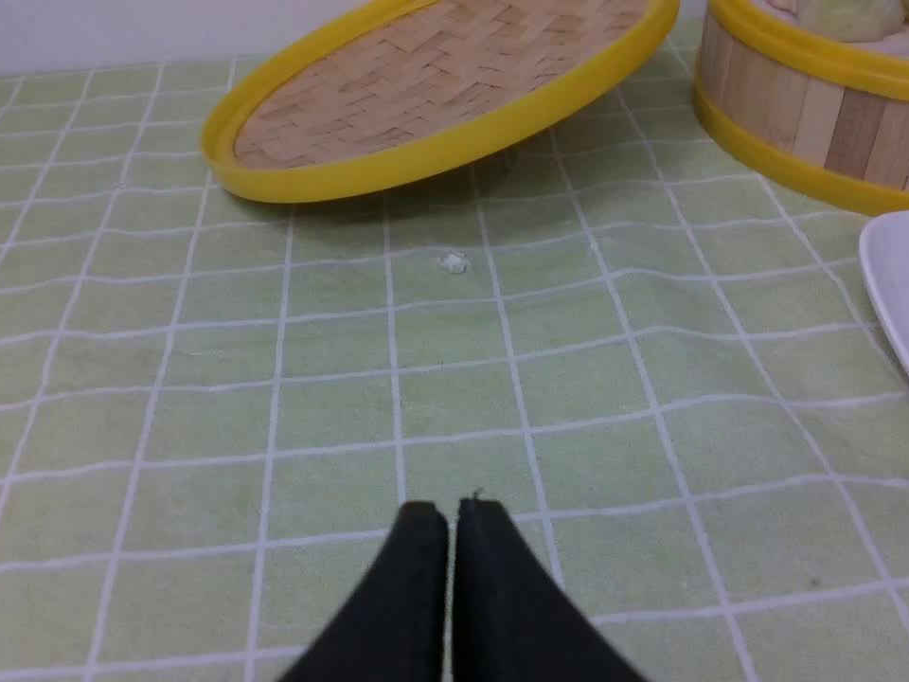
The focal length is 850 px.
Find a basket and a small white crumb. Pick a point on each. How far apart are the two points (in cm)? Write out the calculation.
Basket: pixel (889, 134), depth ≈ 37.8 cm
Small white crumb: pixel (452, 261), depth ≈ 39.7 cm
Offset across the image ≈ 20.0 cm
Depth offset = 39.7 - 37.8 = 1.9 cm
Straight-line distance = sqrt(offset across the image^2 + depth offset^2) = sqrt(20.0^2 + 1.9^2) = 20.1 cm
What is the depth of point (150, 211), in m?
0.446
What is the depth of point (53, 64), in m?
0.594
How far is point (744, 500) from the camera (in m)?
0.284
